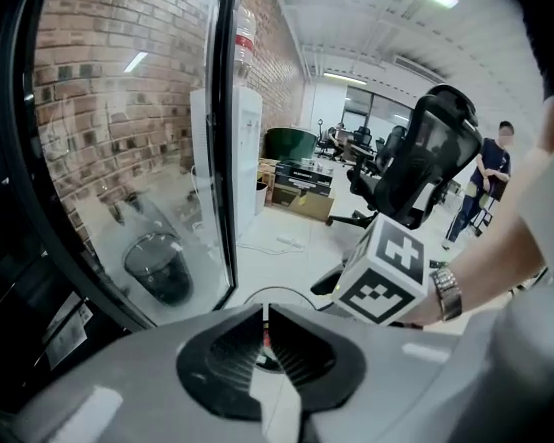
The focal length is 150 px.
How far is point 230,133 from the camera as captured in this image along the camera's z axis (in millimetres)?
314

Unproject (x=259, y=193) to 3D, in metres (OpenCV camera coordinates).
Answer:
(-0.131, -0.214, 1.133)

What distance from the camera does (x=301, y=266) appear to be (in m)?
0.86

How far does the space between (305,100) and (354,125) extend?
66.09 inches

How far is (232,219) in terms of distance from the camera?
0.44 m

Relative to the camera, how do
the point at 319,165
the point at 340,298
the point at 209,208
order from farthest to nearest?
the point at 319,165
the point at 209,208
the point at 340,298

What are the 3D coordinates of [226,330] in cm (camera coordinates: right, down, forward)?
(-2.5, 5.6, 6.4)

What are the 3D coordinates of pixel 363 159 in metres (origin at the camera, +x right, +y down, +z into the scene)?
(0.531, -0.382, 0.841)

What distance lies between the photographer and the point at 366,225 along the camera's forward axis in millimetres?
1086

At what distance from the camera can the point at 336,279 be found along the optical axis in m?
0.24

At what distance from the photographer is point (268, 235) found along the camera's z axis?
1.04 metres

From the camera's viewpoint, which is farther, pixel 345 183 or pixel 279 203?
pixel 345 183

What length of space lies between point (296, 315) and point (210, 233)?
39.4 cm

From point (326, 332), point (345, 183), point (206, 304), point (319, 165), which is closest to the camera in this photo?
point (326, 332)

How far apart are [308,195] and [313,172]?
0.19 meters

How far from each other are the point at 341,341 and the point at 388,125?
6.01 metres

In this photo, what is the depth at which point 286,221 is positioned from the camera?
4.007 feet

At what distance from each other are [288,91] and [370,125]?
3.26m

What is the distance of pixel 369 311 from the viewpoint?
11.8 centimetres

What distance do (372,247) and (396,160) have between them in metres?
0.77

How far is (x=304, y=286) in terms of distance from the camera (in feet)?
2.44

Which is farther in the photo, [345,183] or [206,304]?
[345,183]

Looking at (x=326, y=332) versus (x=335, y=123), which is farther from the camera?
(x=335, y=123)
